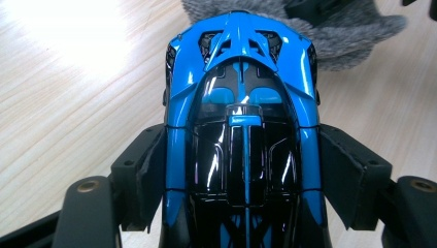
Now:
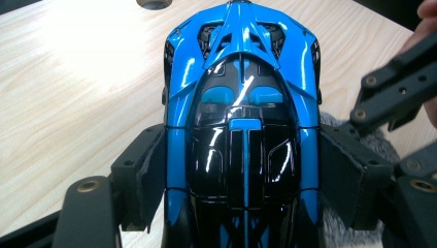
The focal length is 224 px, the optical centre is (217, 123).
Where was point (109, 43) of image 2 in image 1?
[76, 12]
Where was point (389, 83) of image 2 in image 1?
moved
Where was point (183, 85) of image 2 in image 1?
moved
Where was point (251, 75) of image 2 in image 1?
moved
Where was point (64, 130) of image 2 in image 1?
[31, 99]
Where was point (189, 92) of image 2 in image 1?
moved
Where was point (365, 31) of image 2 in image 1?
out of view
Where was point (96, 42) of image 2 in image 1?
[61, 12]
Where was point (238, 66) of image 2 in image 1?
moved
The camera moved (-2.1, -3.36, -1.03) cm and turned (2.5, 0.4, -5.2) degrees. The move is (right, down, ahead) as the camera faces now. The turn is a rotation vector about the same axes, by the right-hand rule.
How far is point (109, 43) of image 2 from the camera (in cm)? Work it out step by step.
Same point in image 1: (76, 12)
Lens distortion: small
With the camera's turn undone = (76, 12) rotated by (-2.5, -0.4, 5.2) degrees = (87, 11)
Parallax in y = 11 - 43 = -32 px
Pixels from centre = 11 - 123 = -112 px
Depth = (focal length * move down - pixels from centre * move ahead) / parallax = (224 * (-3.36) - (-112) * (-1.03)) / (-32) = (-752.64 - 115.36) / (-32) = -868 / (-32) = 27.1 cm
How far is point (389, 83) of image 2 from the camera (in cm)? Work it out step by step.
Same point in image 1: it moved, so can't triangulate
Depth by eye: about 12.4 cm
